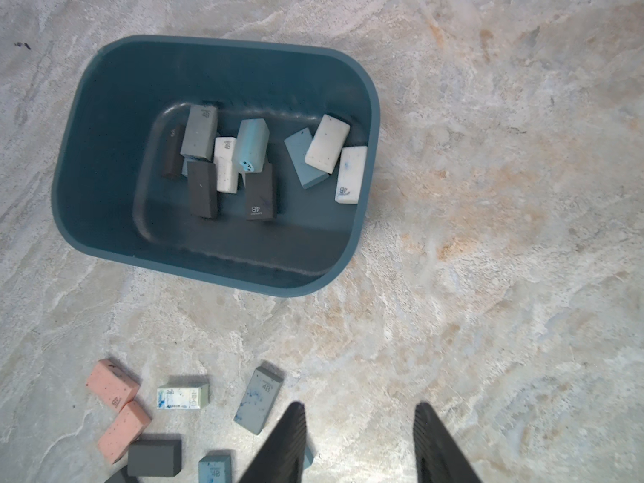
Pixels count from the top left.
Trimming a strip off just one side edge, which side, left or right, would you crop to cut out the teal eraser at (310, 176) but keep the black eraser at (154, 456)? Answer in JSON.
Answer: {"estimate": "right"}
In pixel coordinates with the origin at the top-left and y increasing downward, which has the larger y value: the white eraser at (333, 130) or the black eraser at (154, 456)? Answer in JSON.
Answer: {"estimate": "the black eraser"}
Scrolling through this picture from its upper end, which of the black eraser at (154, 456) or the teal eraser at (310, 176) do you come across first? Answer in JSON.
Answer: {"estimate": "the teal eraser"}
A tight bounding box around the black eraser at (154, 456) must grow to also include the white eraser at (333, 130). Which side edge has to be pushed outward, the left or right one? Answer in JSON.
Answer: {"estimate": "right"}
